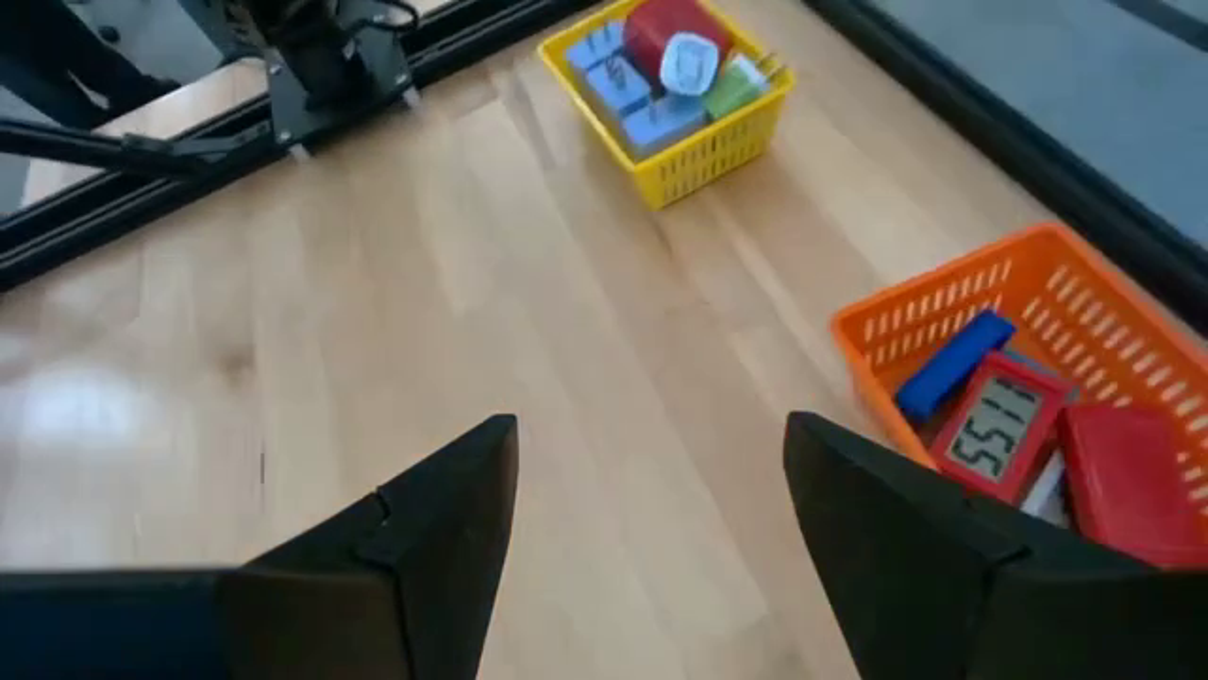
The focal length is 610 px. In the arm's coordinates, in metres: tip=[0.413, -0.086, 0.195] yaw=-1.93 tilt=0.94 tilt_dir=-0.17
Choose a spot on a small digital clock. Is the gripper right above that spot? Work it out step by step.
Small digital clock: pixel (995, 433)
Going straight down, the gripper lands at: (738, 608)
Error right in the picture ≈ 0.116 m
Error up in the picture ≈ 0.060 m
Picture right, in the arm's axes = (cos(yaw), sin(yaw)) = (cos(-1.93), sin(-1.93)) = (-0.352, -0.936)
Picture up, in the arm's axes = (-sin(yaw), cos(yaw)) = (0.936, -0.352)
Move = error right · picture right + error up · picture up = 0.116 · (-0.352, -0.936) + 0.060 · (0.936, -0.352) = (0.015, -0.130) m
New position = tip + move = (0.413, -0.086) + (0.015, -0.130) = (0.428, -0.216) m
Length of the move = √(0.015² + (-0.130)²) = 0.131 m
Lined up (within 0.02 m)? 0.131 ≥ 0.02, so no
